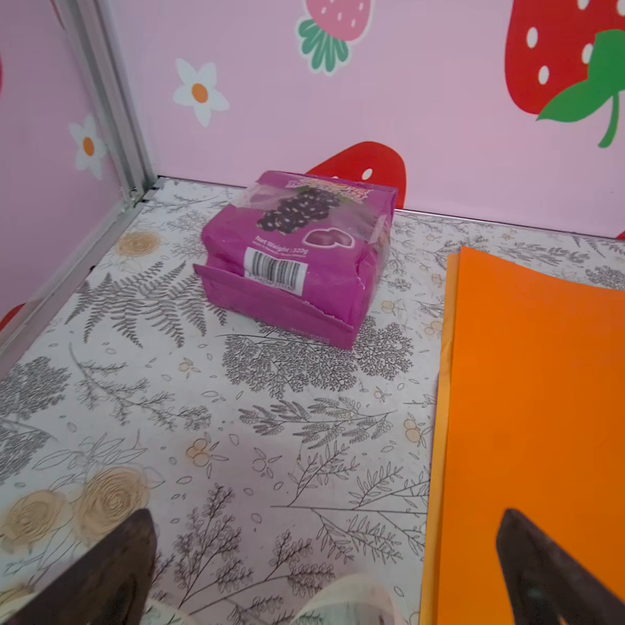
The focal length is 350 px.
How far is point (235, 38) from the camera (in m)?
0.359
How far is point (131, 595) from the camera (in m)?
0.082
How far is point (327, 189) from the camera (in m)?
0.310
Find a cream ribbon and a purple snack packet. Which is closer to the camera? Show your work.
Cream ribbon: at (347, 595), depth ≈ 18.1 cm
Purple snack packet: at (297, 259), depth ≈ 24.5 cm
Compare the depths: 18.1 < 24.5
Closer: cream ribbon
